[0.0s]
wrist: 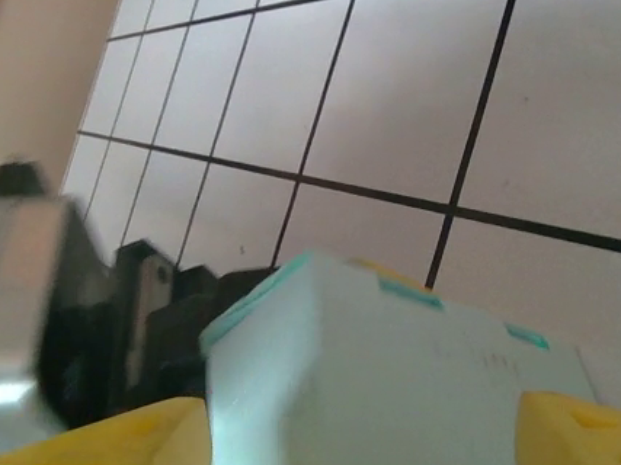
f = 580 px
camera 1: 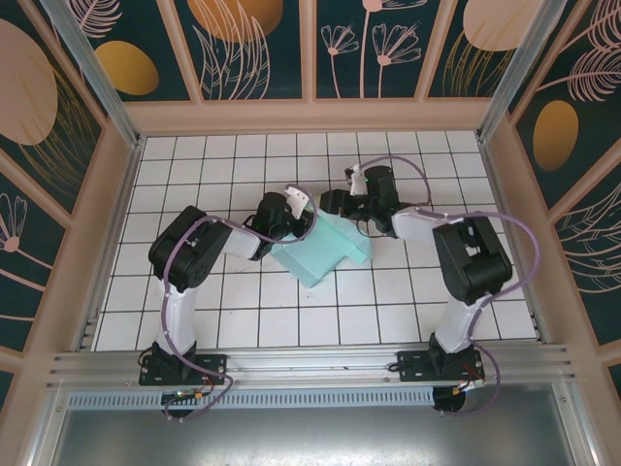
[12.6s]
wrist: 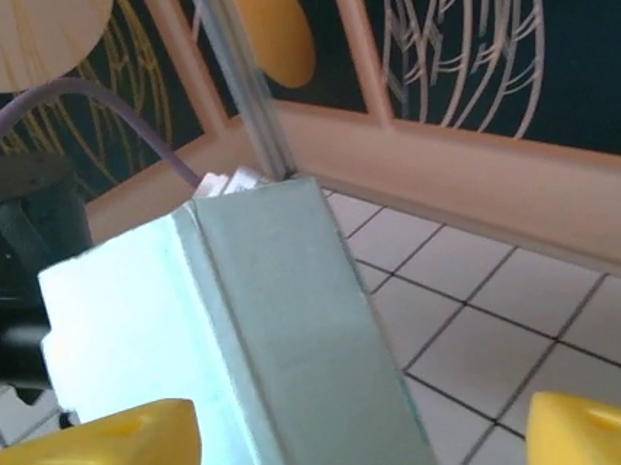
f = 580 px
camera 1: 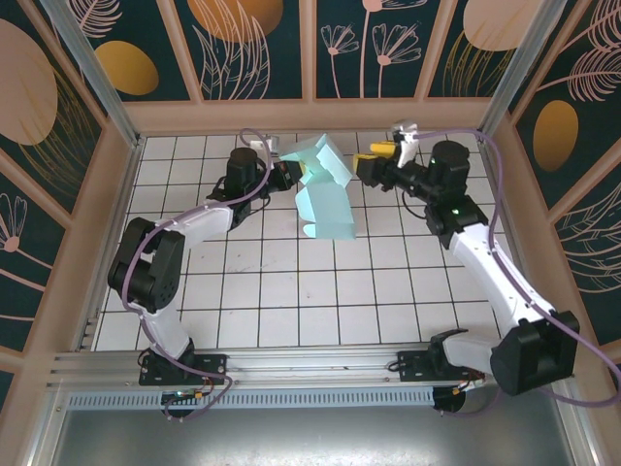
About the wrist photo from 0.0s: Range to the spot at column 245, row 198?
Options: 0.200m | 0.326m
0.326m
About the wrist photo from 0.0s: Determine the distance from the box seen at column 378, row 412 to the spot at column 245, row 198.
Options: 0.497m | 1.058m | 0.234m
0.234m
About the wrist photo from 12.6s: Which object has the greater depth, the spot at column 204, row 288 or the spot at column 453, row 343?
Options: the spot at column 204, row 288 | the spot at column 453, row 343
the spot at column 453, row 343
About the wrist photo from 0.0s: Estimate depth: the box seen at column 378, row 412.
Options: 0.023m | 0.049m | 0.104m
0.104m
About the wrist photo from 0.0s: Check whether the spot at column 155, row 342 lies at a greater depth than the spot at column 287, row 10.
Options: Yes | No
No
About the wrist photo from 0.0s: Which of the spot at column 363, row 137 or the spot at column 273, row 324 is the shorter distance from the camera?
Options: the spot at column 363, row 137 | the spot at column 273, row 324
the spot at column 273, row 324
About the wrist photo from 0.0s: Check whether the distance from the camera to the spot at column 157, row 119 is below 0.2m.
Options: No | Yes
No
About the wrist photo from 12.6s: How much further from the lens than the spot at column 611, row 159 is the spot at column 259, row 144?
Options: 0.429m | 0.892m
0.429m
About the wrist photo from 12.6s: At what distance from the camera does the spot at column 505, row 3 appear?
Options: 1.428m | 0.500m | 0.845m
0.500m
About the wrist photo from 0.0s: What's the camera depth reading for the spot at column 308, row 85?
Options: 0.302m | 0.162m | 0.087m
0.302m
